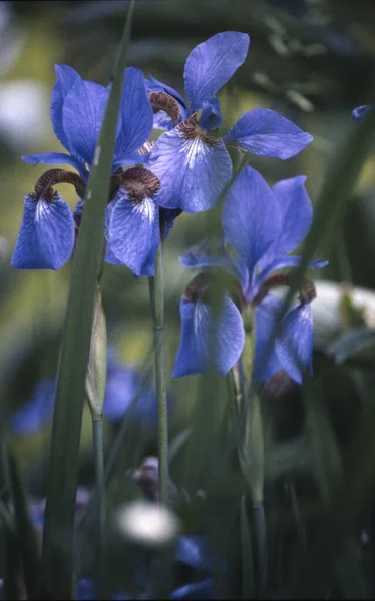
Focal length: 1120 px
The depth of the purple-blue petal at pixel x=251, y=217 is 0.437m.
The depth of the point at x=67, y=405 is 0.359m.
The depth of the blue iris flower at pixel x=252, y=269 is 0.445m.
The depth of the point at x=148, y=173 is 0.399m.
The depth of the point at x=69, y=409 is 0.359m.
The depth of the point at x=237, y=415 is 0.404m.
